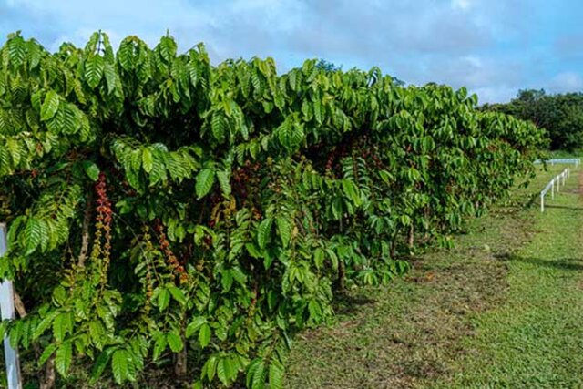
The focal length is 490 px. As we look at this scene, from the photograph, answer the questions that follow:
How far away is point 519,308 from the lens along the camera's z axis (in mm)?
4207

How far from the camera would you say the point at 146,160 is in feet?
6.20

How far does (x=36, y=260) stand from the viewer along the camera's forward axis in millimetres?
2289

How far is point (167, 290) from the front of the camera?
2203 mm

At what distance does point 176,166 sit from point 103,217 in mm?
444

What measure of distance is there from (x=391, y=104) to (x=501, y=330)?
76.3 inches

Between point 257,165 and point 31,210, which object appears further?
point 257,165

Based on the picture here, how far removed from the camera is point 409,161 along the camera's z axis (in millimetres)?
4410

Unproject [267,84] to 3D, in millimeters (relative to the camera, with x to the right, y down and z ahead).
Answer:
(-111, -507, 2234)

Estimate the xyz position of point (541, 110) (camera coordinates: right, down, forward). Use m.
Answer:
(23.47, -7.86, 45.62)

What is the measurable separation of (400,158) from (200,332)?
101 inches

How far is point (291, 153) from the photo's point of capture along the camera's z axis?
92.7 inches

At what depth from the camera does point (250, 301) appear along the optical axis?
8.20 ft

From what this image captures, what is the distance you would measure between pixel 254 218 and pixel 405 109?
1.85m

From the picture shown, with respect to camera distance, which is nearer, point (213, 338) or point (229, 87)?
point (229, 87)

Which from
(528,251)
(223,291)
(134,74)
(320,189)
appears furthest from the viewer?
(528,251)

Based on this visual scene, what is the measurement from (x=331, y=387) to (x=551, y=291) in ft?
9.31

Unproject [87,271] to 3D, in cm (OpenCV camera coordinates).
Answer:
(-92, 34, 219)

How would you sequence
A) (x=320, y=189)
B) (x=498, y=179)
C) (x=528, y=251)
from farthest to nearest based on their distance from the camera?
(x=498, y=179) > (x=528, y=251) > (x=320, y=189)

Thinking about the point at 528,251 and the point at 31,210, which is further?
the point at 528,251

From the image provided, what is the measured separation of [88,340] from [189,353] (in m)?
1.30

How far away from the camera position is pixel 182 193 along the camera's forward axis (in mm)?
2418

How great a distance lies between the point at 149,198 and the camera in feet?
7.27
